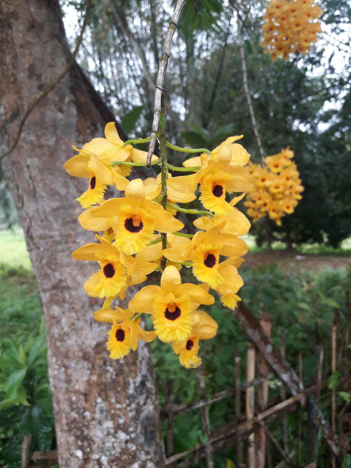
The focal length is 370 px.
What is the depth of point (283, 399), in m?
0.58
